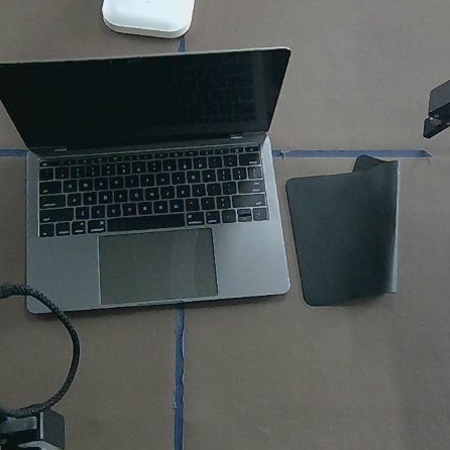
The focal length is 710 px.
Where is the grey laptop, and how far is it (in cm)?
(177, 155), 88.9 cm
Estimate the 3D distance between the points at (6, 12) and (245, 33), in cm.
33.1
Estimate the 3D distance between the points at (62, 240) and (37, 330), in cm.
11.1
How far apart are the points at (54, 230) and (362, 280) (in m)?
0.371
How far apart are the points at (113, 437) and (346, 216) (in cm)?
37.9
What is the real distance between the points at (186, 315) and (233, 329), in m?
0.057
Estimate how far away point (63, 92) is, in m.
0.898
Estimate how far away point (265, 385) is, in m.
0.796
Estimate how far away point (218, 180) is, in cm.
87.1
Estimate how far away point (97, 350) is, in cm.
80.7
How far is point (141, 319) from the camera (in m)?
0.822
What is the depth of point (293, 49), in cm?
96.8
